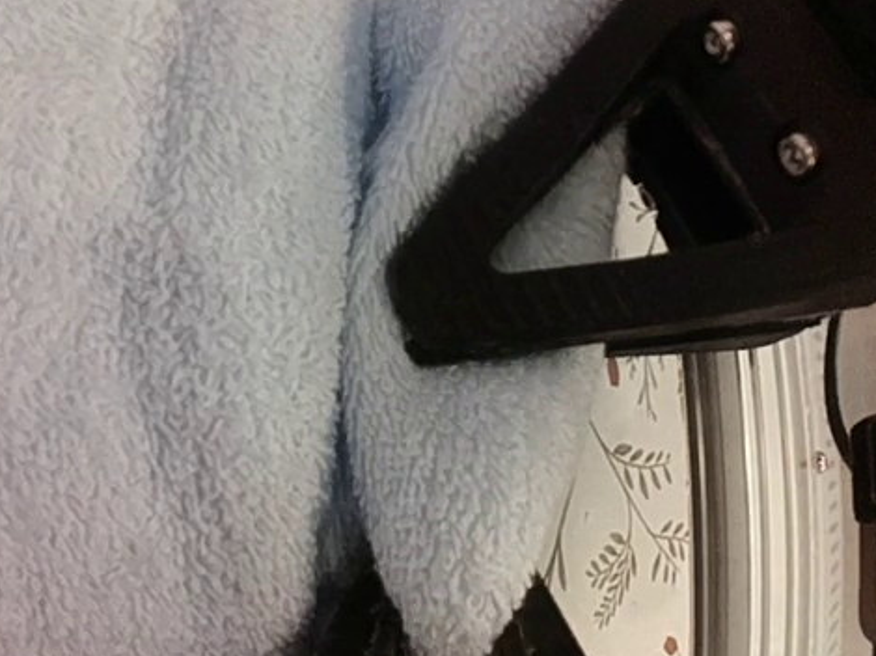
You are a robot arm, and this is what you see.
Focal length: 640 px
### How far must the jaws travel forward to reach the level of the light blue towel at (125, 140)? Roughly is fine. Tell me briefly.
About 22 mm along the axis.

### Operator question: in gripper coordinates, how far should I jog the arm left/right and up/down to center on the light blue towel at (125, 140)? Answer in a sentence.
It's 48 mm left and 65 mm up.

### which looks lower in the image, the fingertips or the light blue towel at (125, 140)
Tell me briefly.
The fingertips are lower in the image.

